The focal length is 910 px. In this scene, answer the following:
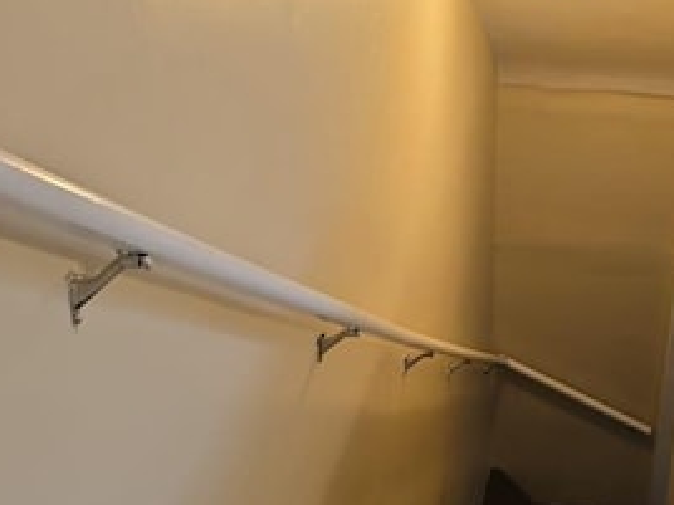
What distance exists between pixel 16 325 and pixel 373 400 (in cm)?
153

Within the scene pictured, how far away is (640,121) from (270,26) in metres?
3.20

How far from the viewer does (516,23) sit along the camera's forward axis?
3.69m

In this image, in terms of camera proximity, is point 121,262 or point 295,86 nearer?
point 121,262

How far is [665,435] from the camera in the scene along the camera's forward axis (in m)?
3.88

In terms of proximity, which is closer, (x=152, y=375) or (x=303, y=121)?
(x=152, y=375)

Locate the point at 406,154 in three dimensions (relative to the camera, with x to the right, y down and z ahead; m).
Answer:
(0.20, -0.27, 2.58)

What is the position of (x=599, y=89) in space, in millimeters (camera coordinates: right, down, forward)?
(1251, -782, 4260)

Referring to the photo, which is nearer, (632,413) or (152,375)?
(152,375)

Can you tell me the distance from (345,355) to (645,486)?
3.74 m

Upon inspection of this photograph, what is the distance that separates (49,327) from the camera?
967 mm

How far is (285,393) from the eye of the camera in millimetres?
1671

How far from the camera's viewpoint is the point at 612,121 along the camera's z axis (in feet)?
14.2

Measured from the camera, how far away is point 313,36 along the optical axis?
169cm

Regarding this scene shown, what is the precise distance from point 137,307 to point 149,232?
184 mm

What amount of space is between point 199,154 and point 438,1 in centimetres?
177

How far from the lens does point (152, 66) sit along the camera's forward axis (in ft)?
3.72

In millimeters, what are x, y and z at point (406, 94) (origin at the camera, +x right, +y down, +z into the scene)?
(194, -430, 2520)

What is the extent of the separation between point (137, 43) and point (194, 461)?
57 centimetres

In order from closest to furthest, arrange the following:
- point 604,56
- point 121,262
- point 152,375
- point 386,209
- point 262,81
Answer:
point 121,262, point 152,375, point 262,81, point 386,209, point 604,56

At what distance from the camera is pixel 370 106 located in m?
2.15

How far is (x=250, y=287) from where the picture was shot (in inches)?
48.6

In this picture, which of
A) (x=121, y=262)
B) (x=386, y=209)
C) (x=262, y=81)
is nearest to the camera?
(x=121, y=262)
